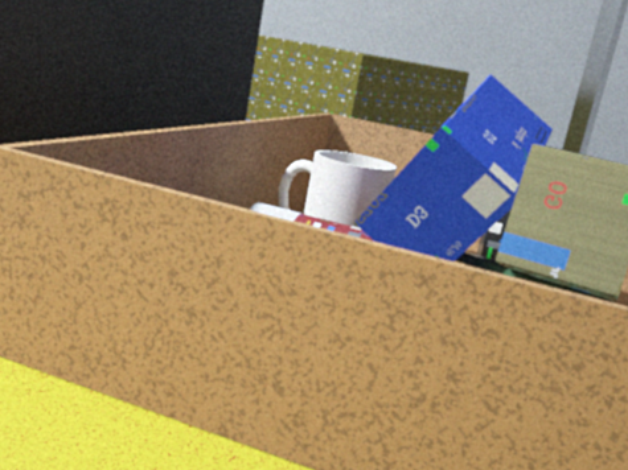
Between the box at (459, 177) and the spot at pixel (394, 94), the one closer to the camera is the box at (459, 177).
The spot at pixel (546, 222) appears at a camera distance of 414 mm.
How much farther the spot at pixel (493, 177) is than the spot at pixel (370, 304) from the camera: 108 mm.
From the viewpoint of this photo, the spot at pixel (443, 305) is 333 mm away.
